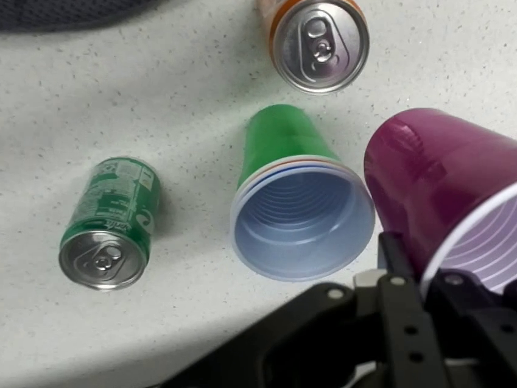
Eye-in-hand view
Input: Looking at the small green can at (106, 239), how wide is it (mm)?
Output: I'd estimate 54 mm.
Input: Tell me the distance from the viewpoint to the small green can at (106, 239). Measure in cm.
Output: That's 30 cm.
